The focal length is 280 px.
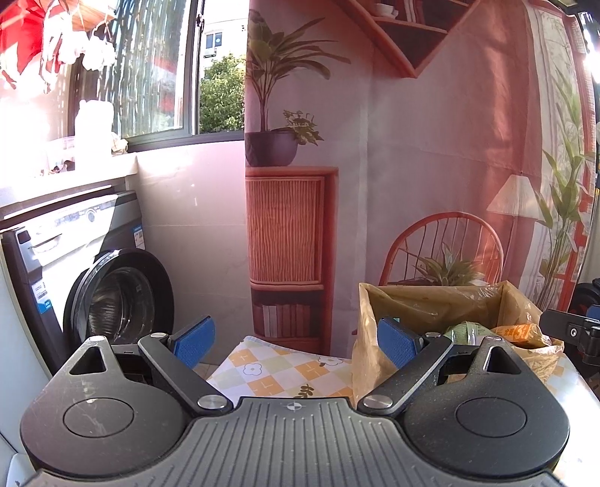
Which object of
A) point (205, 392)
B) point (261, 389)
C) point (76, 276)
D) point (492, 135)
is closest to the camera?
point (205, 392)

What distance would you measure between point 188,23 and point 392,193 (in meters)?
1.10

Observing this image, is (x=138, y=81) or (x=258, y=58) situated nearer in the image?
(x=258, y=58)

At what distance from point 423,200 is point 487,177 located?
208 mm

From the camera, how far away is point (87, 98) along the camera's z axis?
1049 mm

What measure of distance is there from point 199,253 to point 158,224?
0.20 metres

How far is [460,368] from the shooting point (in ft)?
0.26

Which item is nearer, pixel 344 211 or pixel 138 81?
pixel 344 211

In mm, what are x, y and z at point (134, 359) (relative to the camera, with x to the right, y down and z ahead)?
(-55, 36, 80)

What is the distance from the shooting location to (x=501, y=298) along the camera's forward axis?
16.50 inches

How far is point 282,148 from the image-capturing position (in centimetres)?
59.2

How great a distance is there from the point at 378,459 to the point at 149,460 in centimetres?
4.5

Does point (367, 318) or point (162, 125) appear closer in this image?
point (367, 318)

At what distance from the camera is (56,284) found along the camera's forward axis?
540 mm

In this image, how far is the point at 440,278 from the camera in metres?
0.69

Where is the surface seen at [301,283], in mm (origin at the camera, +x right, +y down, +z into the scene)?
(18, 74, 693)

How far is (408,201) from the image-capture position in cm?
62.6

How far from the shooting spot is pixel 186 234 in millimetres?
1018

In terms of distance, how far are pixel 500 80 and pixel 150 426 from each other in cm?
89.4

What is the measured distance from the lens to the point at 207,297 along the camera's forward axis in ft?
3.61

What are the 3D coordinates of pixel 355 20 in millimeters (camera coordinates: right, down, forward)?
(145, -550, 481)

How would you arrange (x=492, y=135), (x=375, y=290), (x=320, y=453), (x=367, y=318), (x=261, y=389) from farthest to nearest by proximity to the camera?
(x=492, y=135), (x=261, y=389), (x=375, y=290), (x=367, y=318), (x=320, y=453)

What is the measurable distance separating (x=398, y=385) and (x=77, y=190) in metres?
0.94
